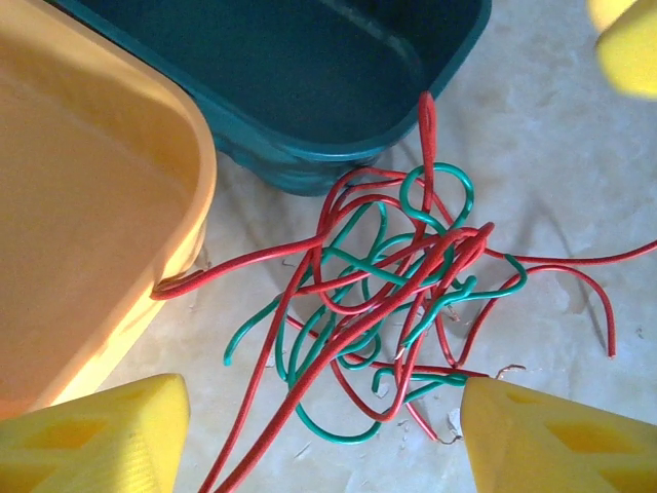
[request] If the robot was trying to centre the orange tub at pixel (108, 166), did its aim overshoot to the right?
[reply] yes
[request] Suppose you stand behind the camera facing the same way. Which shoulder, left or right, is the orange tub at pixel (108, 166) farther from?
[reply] right
